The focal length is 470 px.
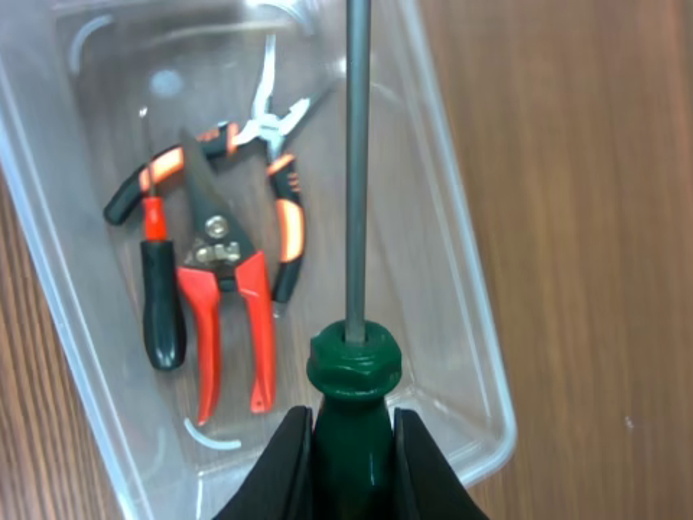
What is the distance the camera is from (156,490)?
0.285m

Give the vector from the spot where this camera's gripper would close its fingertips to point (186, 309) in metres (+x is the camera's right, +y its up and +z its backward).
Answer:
(-0.097, 0.005, -0.188)

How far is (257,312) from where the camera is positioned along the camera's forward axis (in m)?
0.284

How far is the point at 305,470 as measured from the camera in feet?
0.245

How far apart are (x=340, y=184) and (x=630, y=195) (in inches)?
9.96

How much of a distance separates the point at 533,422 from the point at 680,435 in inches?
6.29

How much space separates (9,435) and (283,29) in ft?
0.955

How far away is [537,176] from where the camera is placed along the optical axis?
0.360 m

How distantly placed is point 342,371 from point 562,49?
1.241 feet

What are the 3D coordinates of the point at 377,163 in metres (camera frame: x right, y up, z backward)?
(0.021, 0.066, -0.322)

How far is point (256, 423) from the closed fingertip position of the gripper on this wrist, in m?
0.226

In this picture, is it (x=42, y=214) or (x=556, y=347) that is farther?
(x=556, y=347)

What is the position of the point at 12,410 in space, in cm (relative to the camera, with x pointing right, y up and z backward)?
(-18.7, -8.5, -26.3)

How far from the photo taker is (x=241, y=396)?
0.979ft

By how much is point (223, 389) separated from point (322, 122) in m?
0.183

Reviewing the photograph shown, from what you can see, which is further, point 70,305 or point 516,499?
point 516,499

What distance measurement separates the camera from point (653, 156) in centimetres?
39.3

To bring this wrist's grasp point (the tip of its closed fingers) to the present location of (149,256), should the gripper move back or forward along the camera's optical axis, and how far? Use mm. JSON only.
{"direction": "forward", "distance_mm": 165}

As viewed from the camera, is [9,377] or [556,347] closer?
[9,377]

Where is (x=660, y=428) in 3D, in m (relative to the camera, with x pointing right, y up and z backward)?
(0.273, -0.146, -0.401)

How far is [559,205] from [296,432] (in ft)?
1.129

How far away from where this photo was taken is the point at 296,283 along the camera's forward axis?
0.306m

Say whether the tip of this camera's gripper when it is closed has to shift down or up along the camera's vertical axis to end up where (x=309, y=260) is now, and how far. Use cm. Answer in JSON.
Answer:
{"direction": "up", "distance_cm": 3.4}

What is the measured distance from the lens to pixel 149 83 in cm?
27.9

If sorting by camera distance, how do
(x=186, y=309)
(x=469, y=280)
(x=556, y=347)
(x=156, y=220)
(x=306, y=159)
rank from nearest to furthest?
(x=156, y=220)
(x=186, y=309)
(x=306, y=159)
(x=469, y=280)
(x=556, y=347)

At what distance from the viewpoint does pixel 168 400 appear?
0.939ft

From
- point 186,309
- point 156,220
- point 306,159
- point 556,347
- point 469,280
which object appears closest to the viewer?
point 156,220
